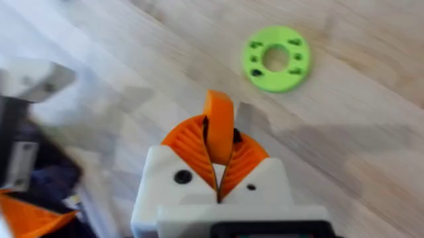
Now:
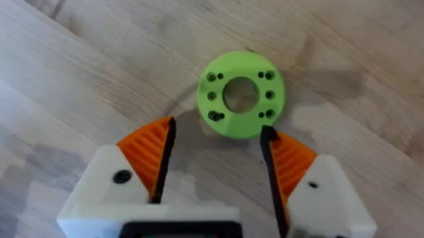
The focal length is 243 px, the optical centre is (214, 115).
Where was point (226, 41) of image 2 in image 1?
[265, 22]
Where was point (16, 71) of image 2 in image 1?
[121, 48]
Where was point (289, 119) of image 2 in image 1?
[315, 79]
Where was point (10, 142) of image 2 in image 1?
[112, 97]
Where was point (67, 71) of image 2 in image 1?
[154, 47]
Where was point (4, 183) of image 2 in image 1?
[104, 125]
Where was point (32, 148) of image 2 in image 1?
[125, 101]
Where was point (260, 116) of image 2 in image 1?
[291, 73]
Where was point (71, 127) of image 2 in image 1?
[153, 86]
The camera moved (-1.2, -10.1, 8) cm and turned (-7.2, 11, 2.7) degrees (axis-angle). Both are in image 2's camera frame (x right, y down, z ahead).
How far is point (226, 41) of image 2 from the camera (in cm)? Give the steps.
In image 1: (265, 22)
Lens distortion: small
Corrected for the turn = (265, 22) rotated by (7.2, -11, -2.7) degrees = (214, -14)
Shift in y = -14 - 41 = -55 px
Pixels from centre = -14 - 115 = -129 px
Depth = (focal length * move down - pixels from centre * move ahead) / shift = (243 * (-10.1) - (-129) * 8) / (-55) = (-2454.3 - (-1032)) / (-55) = -1422.3 / (-55) = 25.9 cm
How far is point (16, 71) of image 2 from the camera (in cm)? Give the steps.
In image 1: (121, 48)
Lens distortion: small
Corrected for the turn = (121, 48) rotated by (7.2, -11, -2.7) degrees = (52, 11)
Shift in y = 11 - 71 = -60 px
Pixels from centre = 11 - 115 = -104 px
Depth = (focal length * move down - pixels from centre * move ahead) / shift = (243 * (-10.1) - (-104) * 8) / (-60) = (-2454.3 - (-832)) / (-60) = -1622.3 / (-60) = 27.0 cm
